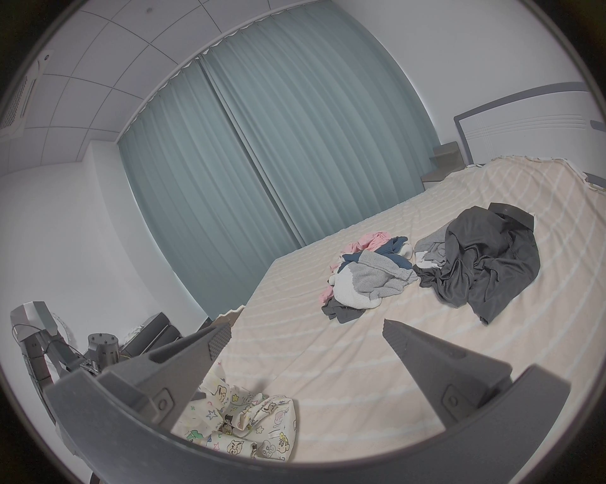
The surface at (382, 130) is how far from the camera? In m, please.
1.2 m

Work out how far the surface at (379, 227) is from the camera's viewpoint. In m, please.
0.9 m

What's the depth to the surface at (200, 137)? In m, please.
1.3 m

What distance separates the surface at (370, 117) from the camera? In m, please.
1.2 m

Between the surface at (190, 273) and the surface at (431, 159), what's closest to the camera?
the surface at (431, 159)

Looking at this photo, what's the depth of the surface at (266, 221)? In m, please.
1.5 m

The surface at (382, 130) is how far from the surface at (190, 273)? In m, please.
2.6 m

If you measured straight from the surface at (431, 159) to the surface at (266, 221) with a ruler, what would you get? In m, please.
1.8 m

